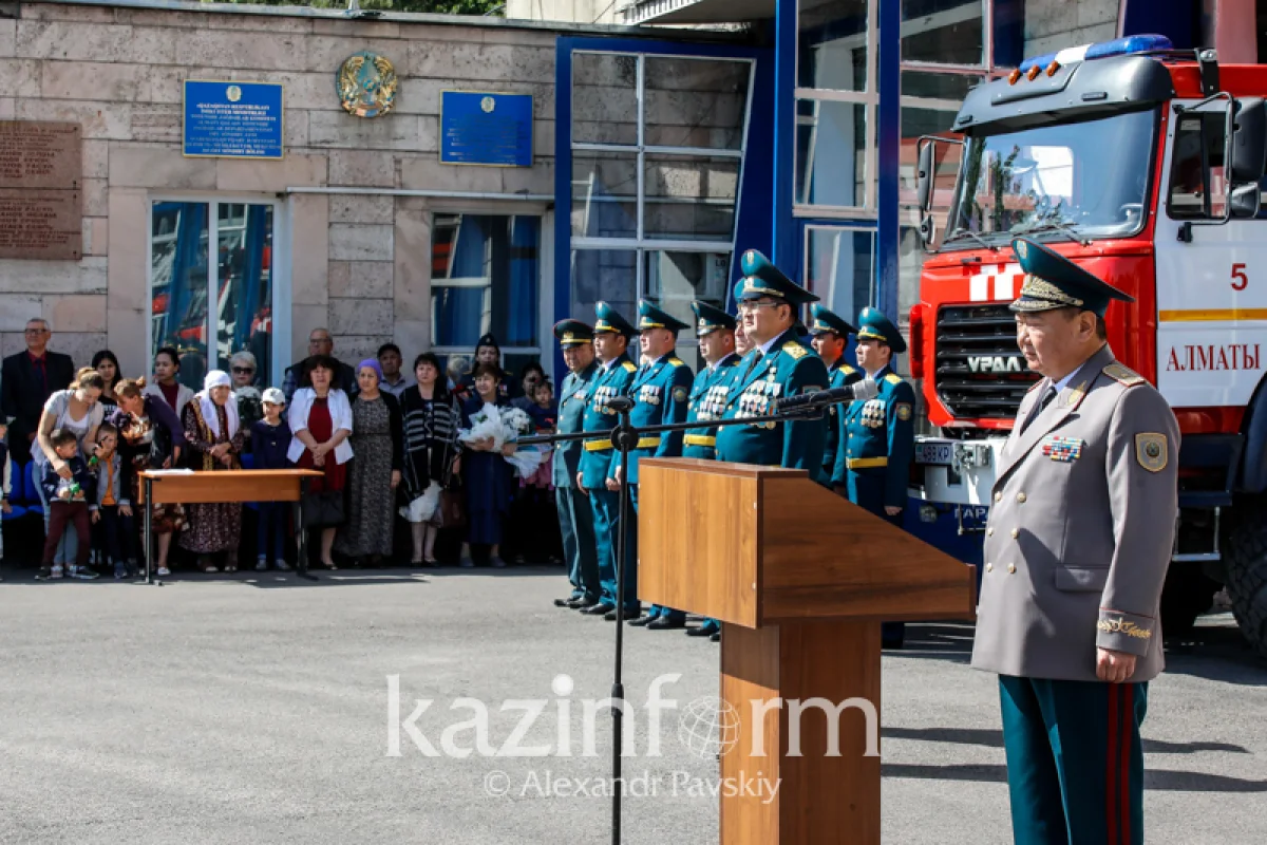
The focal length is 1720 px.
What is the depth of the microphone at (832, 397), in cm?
483.2
